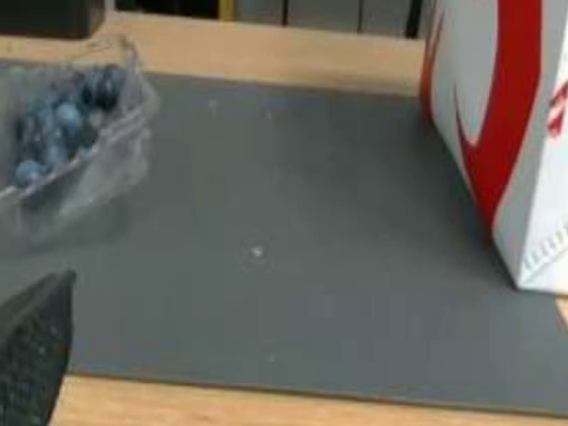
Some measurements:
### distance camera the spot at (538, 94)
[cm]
Approximately 33.8 cm.

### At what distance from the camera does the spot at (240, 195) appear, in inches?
Roughly 17.3 in from the viewpoint.

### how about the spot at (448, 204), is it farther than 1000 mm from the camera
no

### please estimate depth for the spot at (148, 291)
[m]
About 0.338 m.

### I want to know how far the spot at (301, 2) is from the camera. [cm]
290.4 cm from the camera.

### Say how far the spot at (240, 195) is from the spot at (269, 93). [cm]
About 20.4 cm.

